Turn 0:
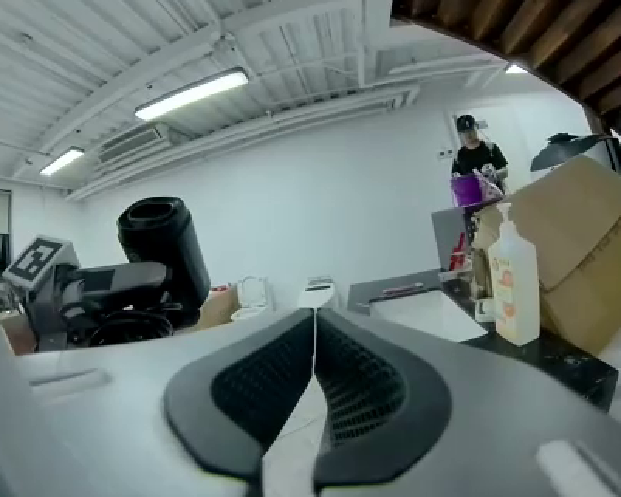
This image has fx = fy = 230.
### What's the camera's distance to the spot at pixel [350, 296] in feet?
3.6 feet

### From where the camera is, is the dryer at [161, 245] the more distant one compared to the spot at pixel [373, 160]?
No

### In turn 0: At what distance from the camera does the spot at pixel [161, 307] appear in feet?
0.6 feet

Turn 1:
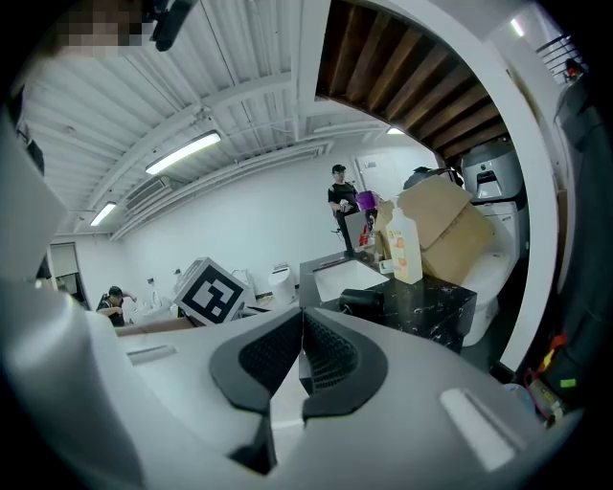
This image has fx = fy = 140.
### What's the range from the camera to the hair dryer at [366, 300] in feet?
1.2 feet

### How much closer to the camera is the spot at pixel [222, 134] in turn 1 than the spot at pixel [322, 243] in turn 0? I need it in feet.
4.4 feet

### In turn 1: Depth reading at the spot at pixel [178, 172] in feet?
7.0 feet

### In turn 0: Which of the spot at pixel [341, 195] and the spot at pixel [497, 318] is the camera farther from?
The spot at pixel [341, 195]

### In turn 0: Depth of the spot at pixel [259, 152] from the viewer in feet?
9.8 feet

